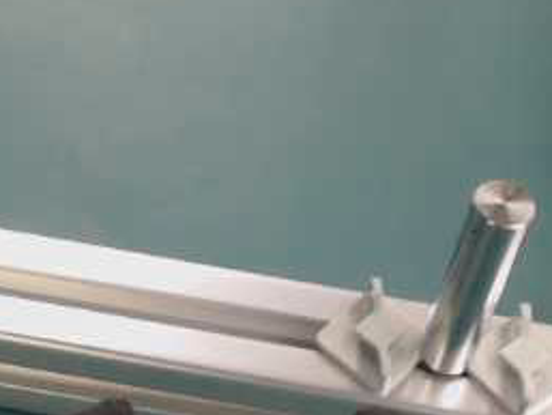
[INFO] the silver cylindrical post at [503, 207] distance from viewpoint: 263mm
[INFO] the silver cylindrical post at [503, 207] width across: 12mm
